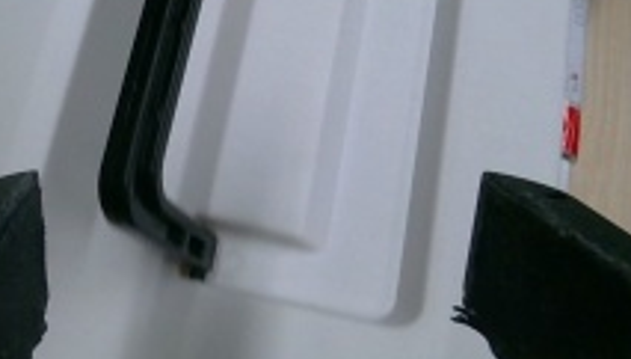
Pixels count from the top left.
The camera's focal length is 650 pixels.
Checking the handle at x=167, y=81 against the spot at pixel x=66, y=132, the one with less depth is the handle at x=167, y=81.
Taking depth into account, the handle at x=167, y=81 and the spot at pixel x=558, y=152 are 11.5 cm apart.
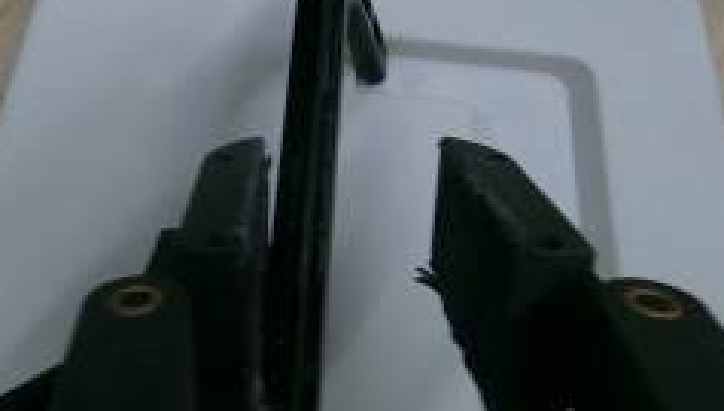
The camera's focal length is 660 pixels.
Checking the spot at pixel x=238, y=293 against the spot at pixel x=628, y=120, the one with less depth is the spot at pixel x=238, y=293.
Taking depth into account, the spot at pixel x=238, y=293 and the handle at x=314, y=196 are 2.2 cm apart.
